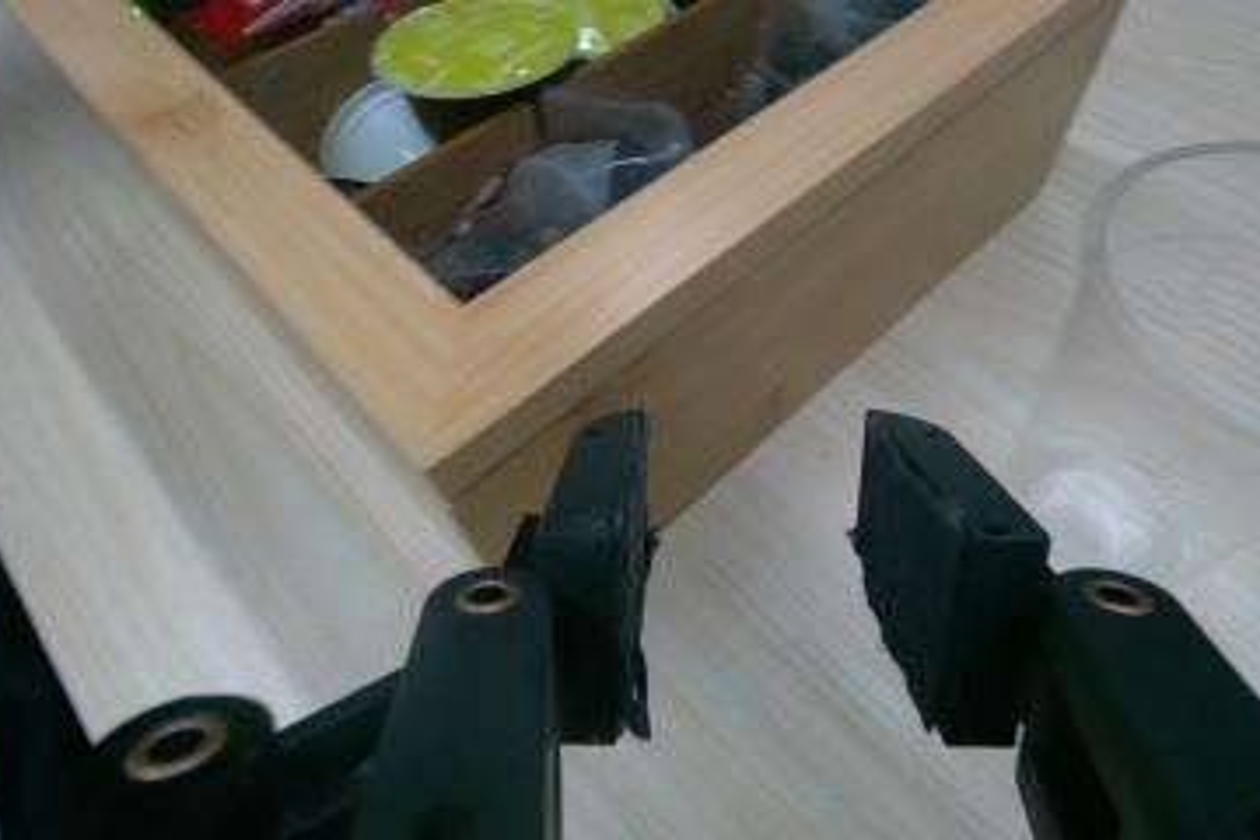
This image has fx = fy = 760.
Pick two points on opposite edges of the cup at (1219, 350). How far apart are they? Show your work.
True size ≈ 8.2 cm
Edge pixels: (1219, 145), (1219, 561)
Apparent size = 561 − 145 = 416 px
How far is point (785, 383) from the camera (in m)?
0.20
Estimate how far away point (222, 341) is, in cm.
24.7
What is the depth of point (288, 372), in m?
0.24
